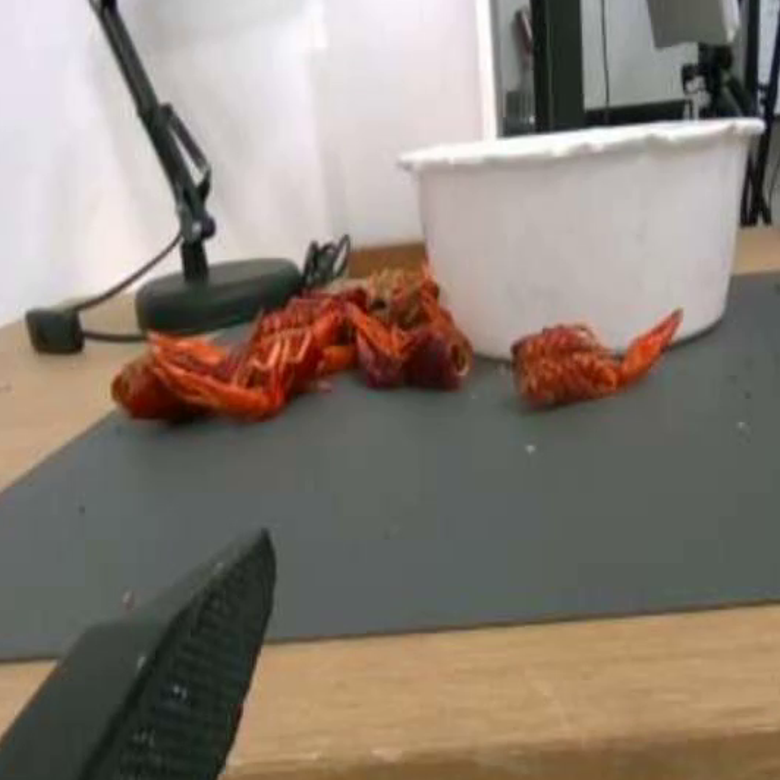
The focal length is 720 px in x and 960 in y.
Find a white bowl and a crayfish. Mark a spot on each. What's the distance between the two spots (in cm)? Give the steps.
White bowl: at (588, 236), depth ≈ 36.9 cm
Crayfish: at (289, 357), depth ≈ 38.9 cm
Difference across the image ≈ 16.6 cm
Depth difference = 38.9 - 36.9 = 2.0 cm
Distance = √(difference across the image² + depth difference²) = √(16.6² + 2.0²) = 16.7 cm
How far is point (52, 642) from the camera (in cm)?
22.0
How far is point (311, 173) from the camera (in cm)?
76.6
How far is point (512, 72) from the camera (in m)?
2.480
